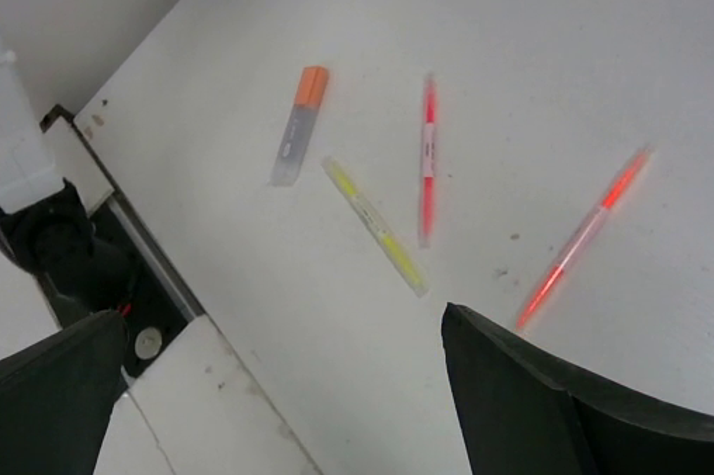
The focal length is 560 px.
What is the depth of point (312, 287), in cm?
43.6
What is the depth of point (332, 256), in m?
0.438
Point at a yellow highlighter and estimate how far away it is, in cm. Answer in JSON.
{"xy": [360, 203], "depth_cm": 44.0}
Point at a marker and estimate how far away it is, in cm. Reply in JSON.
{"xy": [591, 224], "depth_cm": 34.9}
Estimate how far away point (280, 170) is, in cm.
49.2
